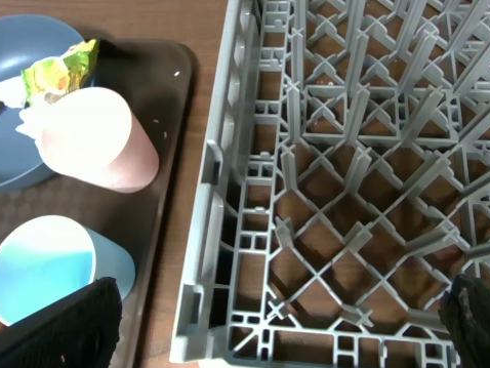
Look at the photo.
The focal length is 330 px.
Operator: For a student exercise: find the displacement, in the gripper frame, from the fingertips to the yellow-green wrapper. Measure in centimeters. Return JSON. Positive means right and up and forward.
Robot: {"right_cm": -23.0, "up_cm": 3.0, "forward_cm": 28.2}
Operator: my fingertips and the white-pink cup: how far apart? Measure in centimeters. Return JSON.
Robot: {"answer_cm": 24.8}
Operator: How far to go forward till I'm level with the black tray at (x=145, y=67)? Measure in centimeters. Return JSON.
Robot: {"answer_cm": 32.8}
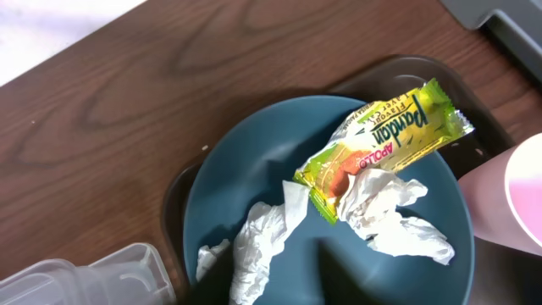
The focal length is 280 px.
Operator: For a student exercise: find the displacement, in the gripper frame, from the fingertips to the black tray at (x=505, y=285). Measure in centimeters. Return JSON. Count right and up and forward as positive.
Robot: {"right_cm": 18.5, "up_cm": -11.7, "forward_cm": 7.8}
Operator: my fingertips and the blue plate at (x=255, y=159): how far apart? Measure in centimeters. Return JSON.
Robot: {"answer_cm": 15.5}
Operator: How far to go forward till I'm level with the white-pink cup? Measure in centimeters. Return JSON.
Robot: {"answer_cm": 6.5}
